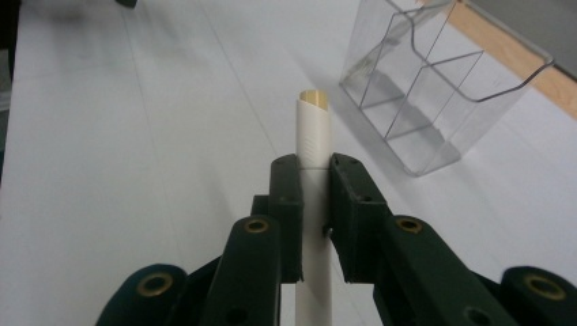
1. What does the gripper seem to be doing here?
It is holding a white tube upright between its jaws, near a clear divided container.
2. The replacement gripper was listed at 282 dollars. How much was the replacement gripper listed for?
282 dollars
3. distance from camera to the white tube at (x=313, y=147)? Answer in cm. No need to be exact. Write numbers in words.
Nine centimetres
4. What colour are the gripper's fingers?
Black
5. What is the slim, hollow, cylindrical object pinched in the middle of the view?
Tube
